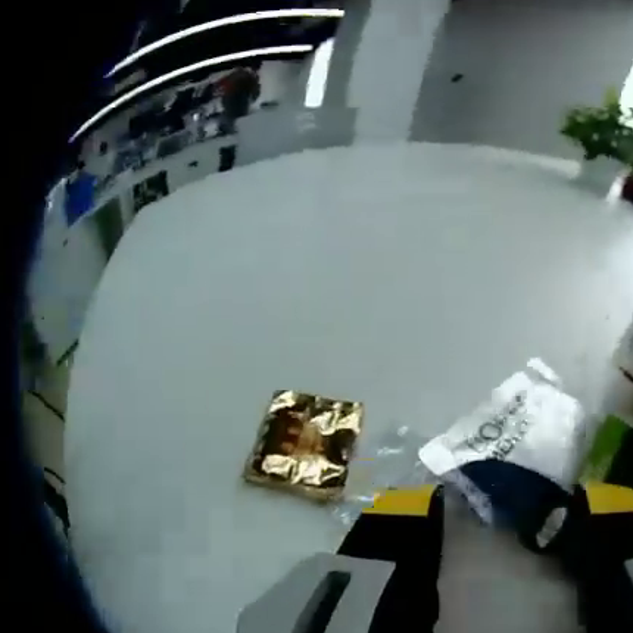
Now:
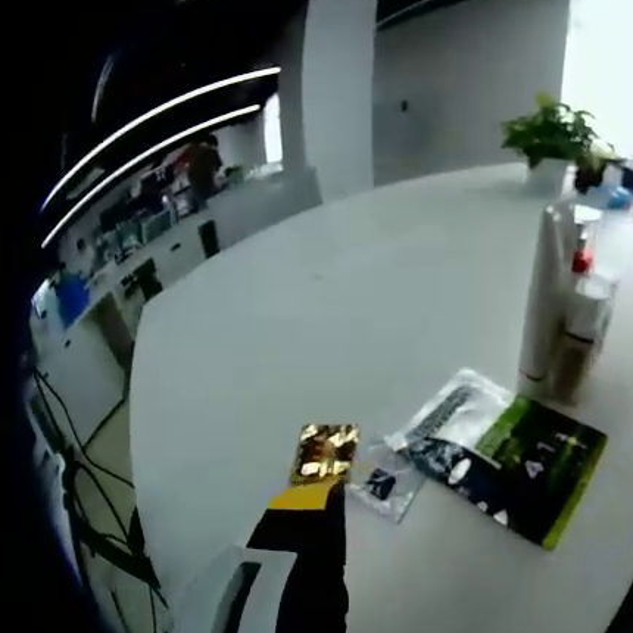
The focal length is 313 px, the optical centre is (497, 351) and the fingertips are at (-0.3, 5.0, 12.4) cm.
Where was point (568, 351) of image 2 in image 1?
out of view
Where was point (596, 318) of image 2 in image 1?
out of view
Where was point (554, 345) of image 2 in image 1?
out of view
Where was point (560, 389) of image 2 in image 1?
out of view
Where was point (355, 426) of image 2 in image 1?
[358, 406]
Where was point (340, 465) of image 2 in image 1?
[328, 469]
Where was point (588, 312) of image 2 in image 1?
out of view
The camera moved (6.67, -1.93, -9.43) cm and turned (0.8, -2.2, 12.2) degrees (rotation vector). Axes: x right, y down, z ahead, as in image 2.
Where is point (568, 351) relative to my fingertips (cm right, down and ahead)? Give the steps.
In image 1: out of view, so can't triangulate
Depth by eye ≈ 25.1 cm
Right of the camera = (x − centre x) × depth ÷ focal length = (568 − 497) × 25.1 ÷ 313 = 5.7 cm
Down from the camera = (y − centre y) × depth ÷ focal length = (351 − 351) × 25.1 ÷ 313 = 0.0 cm
From the fingertips = (right, down, depth) − fingertips = (5.7, 0.0, 25.1) − (-0.3, 5.0, 12.4) = (6.0, -5.0, 12.7) cm
Would the fingertips close on that exact spot? no
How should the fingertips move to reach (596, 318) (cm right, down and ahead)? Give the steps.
In image 1: out of view, so can't triangulate
Depth by eye ≈ 22.8 cm
Right of the camera ≈ 7.5 cm
Down from the camera ≈ -2.5 cm
From the fingertips = (right, down, depth) − fingertips = (7.5, -2.5, 22.8) − (-0.3, 5.0, 12.4) = (7.8, -7.5, 10.4) cm
Would the fingertips close on that exact spot? no
